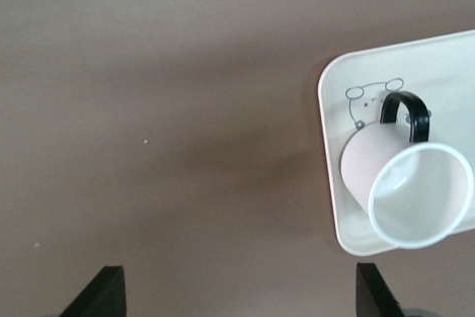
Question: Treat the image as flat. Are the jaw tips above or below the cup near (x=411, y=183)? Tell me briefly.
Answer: The jaw tips appear below the cup near (x=411, y=183) in the image.

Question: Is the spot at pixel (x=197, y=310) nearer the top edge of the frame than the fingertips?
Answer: No.

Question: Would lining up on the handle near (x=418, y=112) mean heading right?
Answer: yes

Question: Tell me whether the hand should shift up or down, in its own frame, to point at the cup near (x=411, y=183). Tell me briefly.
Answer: Shift down.

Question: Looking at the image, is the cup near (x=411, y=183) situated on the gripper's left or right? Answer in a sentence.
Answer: To line up with the cup near (x=411, y=183), the gripper must shift right.

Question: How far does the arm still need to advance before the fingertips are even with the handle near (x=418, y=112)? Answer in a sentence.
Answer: Along the tool axis, the handle near (x=418, y=112) sits beyond the tool tip by 161 mm.

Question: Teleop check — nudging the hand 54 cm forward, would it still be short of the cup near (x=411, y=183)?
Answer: no

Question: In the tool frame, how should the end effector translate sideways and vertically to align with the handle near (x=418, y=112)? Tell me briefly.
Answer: Move 133 mm right and 58 mm up.

